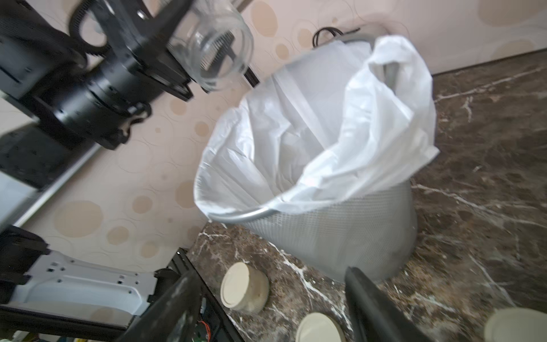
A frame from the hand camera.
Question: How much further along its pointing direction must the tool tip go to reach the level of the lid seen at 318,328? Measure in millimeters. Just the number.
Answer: 108

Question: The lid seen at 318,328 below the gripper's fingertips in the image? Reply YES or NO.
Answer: YES

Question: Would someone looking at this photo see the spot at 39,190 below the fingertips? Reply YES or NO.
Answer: NO

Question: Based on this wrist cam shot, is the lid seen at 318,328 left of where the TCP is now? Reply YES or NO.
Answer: NO

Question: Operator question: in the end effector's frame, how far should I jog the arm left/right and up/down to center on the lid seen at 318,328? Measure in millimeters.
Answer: right by 72 and down by 264

